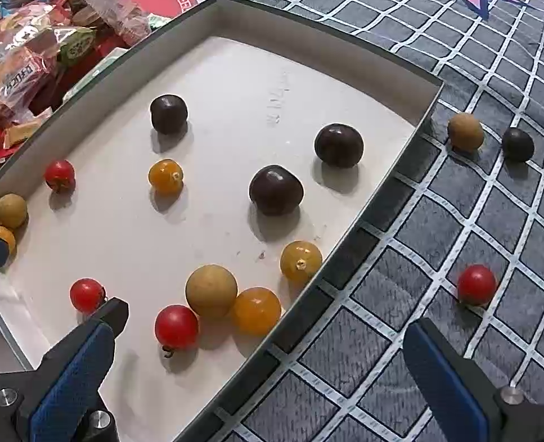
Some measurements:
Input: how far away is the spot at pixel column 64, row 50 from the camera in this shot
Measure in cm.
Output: It's roughly 46.1 centimeters from the lens.
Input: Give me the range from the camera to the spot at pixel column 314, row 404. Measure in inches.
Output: Estimated at 6.1 inches.
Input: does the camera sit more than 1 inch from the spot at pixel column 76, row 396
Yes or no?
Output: yes
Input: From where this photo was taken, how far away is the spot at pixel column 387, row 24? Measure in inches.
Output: I'd say 11.1 inches.
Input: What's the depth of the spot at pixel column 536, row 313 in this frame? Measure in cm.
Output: 16.3 centimeters.
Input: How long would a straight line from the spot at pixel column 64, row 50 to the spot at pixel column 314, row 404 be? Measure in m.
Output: They're about 0.617 meters apart.
